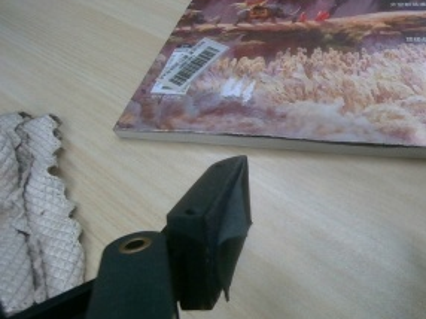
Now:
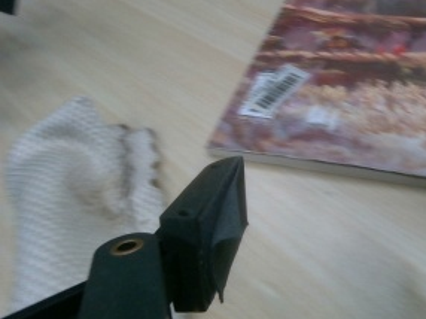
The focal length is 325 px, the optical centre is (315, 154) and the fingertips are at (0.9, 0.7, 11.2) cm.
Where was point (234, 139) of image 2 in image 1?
[144, 119]
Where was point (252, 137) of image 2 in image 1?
[163, 116]
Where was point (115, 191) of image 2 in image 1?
[7, 182]
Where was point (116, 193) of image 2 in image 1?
[9, 184]
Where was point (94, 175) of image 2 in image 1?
out of view
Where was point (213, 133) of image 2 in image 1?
[122, 114]
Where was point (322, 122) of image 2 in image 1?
[236, 95]
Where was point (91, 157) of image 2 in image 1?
out of view
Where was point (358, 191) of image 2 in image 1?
[272, 163]
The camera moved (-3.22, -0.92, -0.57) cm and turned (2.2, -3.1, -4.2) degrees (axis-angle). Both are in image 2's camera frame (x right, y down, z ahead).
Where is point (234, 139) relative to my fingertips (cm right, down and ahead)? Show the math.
In image 1: (144, 119)
Lens distortion: small
Corrected for the turn = (144, 119) rotated by (-2.2, 3.1, 4.2) degrees = (169, 121)
Parallax in x = 169 - 234 = -65 px
Pixels from centre = 169 - 315 = -146 px
Depth = (focal length * move right - pixels from centre * move ahead) / parallax = (325 * (-3.22) - (-146) * (-0.57)) / (-65) = (-1046.5 - 83.22) / (-65) = -1129.72 / (-65) = 17.4 cm
Right of the camera = (x - centre x) * depth / focal length = (234 - 315) * 17.4 / 325 = -4.3 cm
Down from the camera = (y - centre y) * depth / focal length = (139 - 154) * 17.4 / 325 = -0.8 cm
Offset = (right, down, depth) - fingertips = (-4.3, -0.8, 17.4) - (0.9, 0.7, 11.2) = (-5.2, -1.5, 6.2) cm
Is that point where the fingertips would close? no
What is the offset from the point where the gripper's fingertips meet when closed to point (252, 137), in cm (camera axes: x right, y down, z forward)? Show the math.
In image 1: (163, 116)
Lens distortion: small
Corrected for the turn = (163, 116) rotated by (-2.2, 3.1, 4.2) degrees = (187, 119)
Parallax in x = 187 - 252 = -65 px
Pixels from centre = 187 - 315 = -128 px
Depth = (focal length * move right - pixels from centre * move ahead) / parallax = (325 * (-3.22) - (-128) * (-0.57)) / (-65) = (-1046.5 - 72.96) / (-65) = -1119.46 / (-65) = 17.2 cm
Right of the camera = (x - centre x) * depth / focal length = (252 - 315) * 17.2 / 325 = -3.3 cm
Down from the camera = (y - centre y) * depth / focal length = (137 - 154) * 17.2 / 325 = -0.9 cm
Offset = (right, down, depth) - fingertips = (-3.3, -0.9, 17.2) - (0.9, 0.7, 11.2) = (-4.2, -1.6, 6.0) cm
Is that point where the fingertips would close? no
